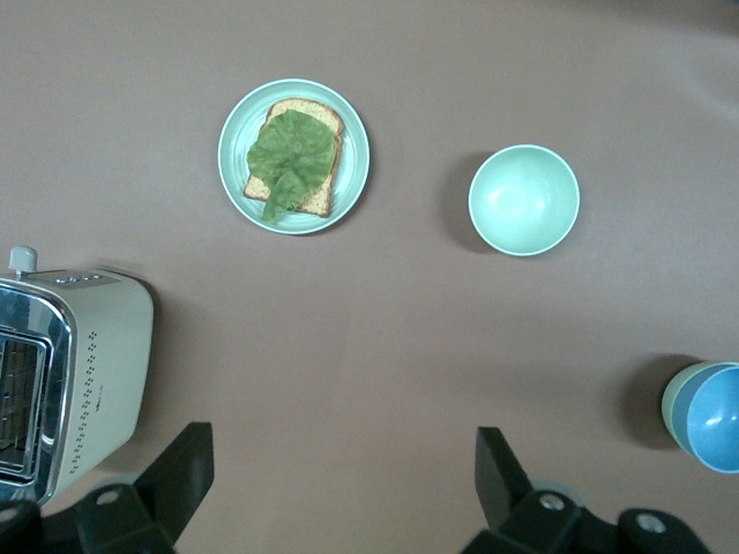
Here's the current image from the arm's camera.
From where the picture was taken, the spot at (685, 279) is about 59.8 cm away.
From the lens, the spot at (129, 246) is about 62.7 cm away.
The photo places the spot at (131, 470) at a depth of 65.5 cm.
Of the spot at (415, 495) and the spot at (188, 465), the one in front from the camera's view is the spot at (188, 465).
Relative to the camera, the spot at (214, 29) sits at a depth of 59.7 cm.
